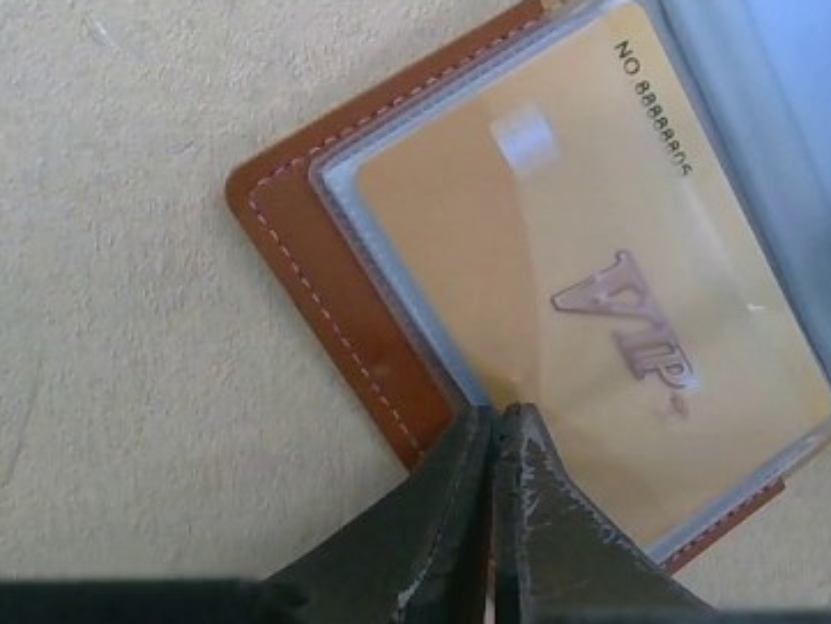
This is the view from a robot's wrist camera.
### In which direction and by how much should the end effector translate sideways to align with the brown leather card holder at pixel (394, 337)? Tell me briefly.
0.017 metres left or so.

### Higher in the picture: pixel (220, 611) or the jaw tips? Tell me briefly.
The jaw tips are higher in the picture.

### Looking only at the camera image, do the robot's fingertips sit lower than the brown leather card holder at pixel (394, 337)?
Yes.

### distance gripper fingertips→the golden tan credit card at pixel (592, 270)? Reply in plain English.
About 0.031 metres from the golden tan credit card at pixel (592, 270).

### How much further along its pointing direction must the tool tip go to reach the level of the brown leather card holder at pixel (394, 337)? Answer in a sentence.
It's 0.011 metres.

